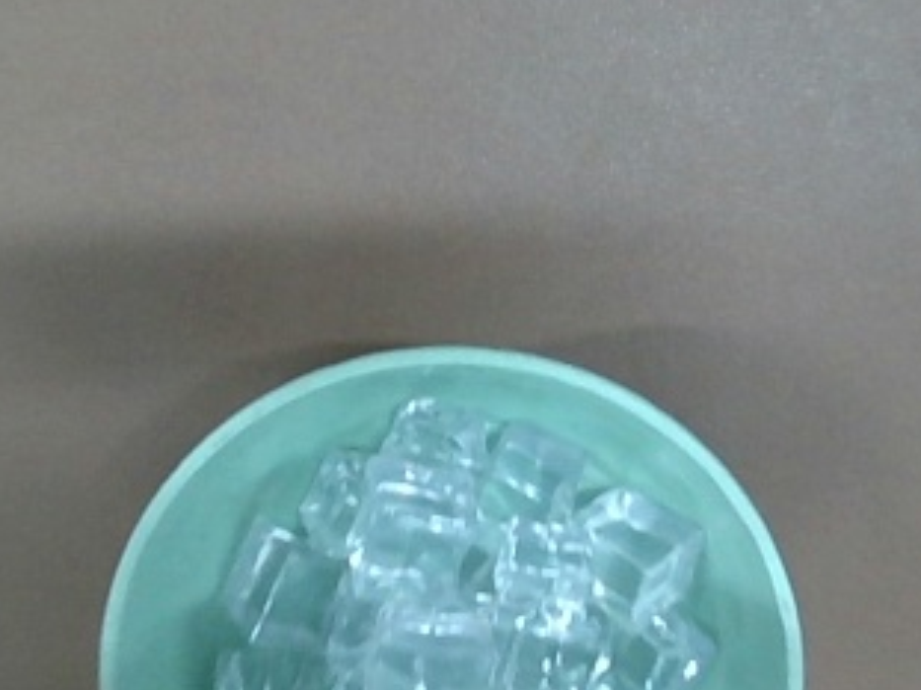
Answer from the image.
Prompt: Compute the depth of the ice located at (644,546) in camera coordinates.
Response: 0.240 m

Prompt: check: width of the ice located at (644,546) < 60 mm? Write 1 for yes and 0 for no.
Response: 1

